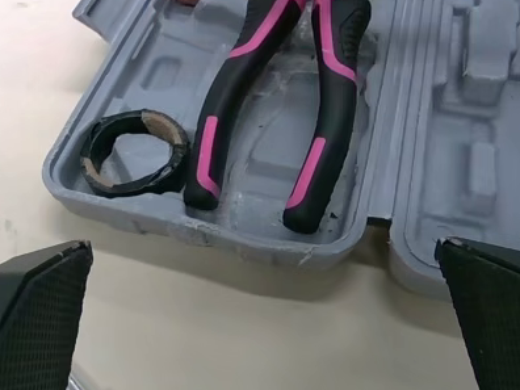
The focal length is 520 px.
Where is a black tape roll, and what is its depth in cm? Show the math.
Pixel: (135, 122)
Edge pixels: (82, 158), (188, 147)
Size in the image = √((188 − 82)² + (158 − 147)²) = 107 px
Real size ≈ 4.2 cm
Depth = focal length × real size ÷ size in the image = 520 × 4.2 ÷ 107 = 20.4 cm
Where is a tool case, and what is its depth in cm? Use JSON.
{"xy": [465, 151], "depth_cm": 20.1}
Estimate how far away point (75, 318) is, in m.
0.094
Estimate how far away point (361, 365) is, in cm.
17.3
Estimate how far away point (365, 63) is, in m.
0.225
